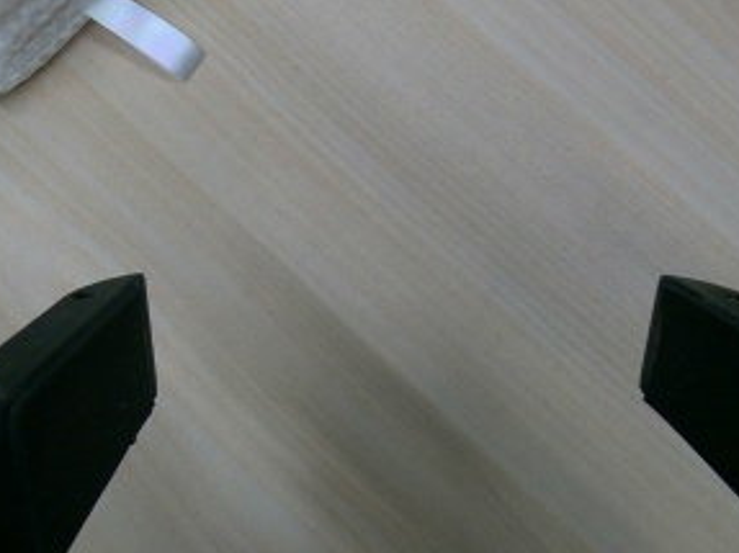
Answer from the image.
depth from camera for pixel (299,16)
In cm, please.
15.0 cm
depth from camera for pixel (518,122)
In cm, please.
14.8 cm
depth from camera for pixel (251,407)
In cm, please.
14.0 cm
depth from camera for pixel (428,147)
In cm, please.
14.7 cm
